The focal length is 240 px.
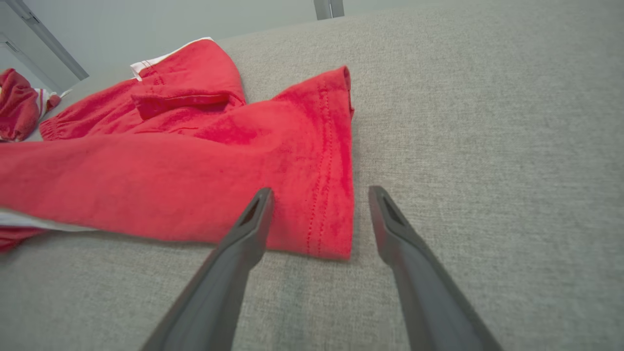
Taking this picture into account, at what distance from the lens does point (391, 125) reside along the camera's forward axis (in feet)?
0.503

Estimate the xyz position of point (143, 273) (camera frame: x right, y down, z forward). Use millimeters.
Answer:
(-97, 58, 136)

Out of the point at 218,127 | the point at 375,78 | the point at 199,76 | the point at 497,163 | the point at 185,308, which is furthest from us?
the point at 199,76

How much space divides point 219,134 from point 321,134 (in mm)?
69

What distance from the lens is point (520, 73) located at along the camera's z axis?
0.516 feet

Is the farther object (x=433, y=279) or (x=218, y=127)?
(x=218, y=127)

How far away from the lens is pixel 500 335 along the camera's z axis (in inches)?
3.30

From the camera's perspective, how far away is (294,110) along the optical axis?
0.149 m

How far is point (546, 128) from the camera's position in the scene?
12.7cm

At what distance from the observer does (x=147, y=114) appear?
0.204 metres

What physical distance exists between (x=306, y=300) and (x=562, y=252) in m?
0.108

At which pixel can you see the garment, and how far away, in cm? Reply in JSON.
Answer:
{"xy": [195, 146], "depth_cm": 13.9}

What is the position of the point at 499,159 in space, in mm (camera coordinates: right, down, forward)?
(97, -7, 122)

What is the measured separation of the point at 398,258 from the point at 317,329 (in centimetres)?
5.2

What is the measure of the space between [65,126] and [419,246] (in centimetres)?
32.4

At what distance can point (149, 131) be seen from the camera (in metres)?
0.190

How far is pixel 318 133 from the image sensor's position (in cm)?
13.9

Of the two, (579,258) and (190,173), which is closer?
(579,258)
